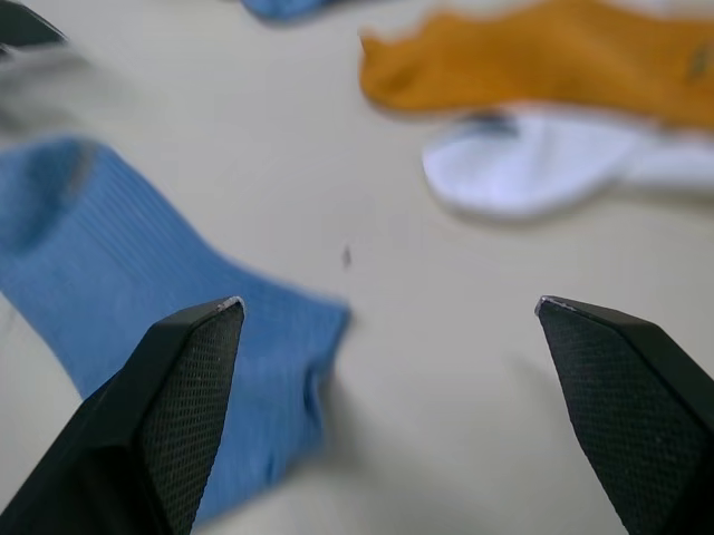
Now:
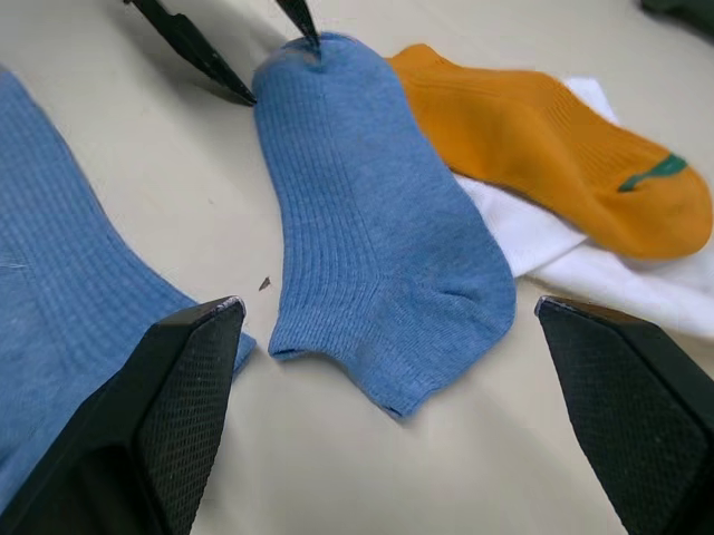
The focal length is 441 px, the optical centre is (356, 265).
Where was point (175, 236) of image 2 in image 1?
[259, 233]
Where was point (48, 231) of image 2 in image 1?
[156, 252]
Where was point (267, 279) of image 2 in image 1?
[347, 249]
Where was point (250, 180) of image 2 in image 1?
[311, 171]
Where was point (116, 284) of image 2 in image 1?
[219, 281]
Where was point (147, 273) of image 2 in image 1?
[242, 266]
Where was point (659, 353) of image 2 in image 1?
on the gripper
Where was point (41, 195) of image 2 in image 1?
[145, 226]
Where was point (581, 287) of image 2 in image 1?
[669, 182]
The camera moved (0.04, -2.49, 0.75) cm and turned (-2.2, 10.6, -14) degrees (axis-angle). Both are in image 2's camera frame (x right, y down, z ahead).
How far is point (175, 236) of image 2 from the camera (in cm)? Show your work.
In image 1: (259, 233)
Lens distortion: small
With the camera's turn undone = (259, 233) rotated by (2.2, -10.6, 14) degrees = (183, 179)
Disparity in y = 179 − 236 = -57 px
Pixels from centre = 179 − 265 = -86 px
Depth = (focal length × move down − pixels from centre × move ahead) ÷ disparity = (441 × (-2.49) − (-86) × 0.75) ÷ (-57) = (-1098.09 − (-64.5)) ÷ (-57) = -1033.59 ÷ (-57) = 18.1 cm
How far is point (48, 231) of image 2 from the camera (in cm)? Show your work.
In image 1: (156, 252)
Lens distortion: small
With the camera's turn undone = (156, 252) rotated by (2.2, -10.6, 14) degrees = (60, 169)
Disparity in y = 169 − 231 = -62 px
Pixels from centre = 169 − 265 = -96 px
Depth = (focal length × move down − pixels from centre × move ahead) ÷ disparity = (441 × (-2.49) − (-96) × 0.75) ÷ (-62) = (-1098.09 − (-72)) ÷ (-62) = -1026.09 ÷ (-62) = 16.5 cm
